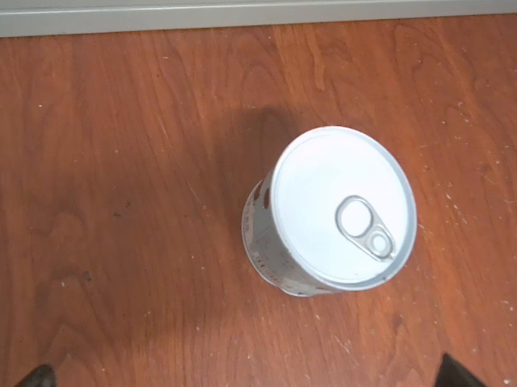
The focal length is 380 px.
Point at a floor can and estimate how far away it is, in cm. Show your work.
Location: (332, 209)
Endpoints: (317, 128), (337, 290)
Span in the image = sqrt((337 - 317)^2 + (290 - 128)^2) = 163 px
Actual span ≈ 7.3 cm
Distance from the camera = focal length * actual span / span in the image = 380 * 7.3 / 163 = 17.0 cm
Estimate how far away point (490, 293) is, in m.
0.254
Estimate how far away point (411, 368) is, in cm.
22.8
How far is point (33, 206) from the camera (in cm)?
21.2
